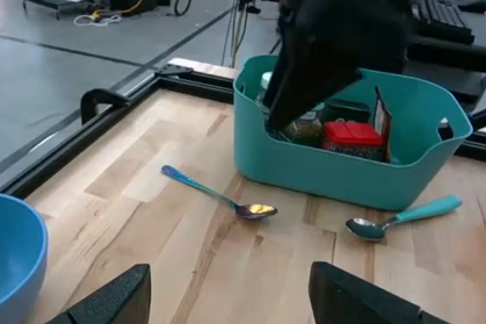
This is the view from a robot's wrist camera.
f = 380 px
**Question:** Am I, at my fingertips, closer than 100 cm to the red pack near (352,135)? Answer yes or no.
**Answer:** yes

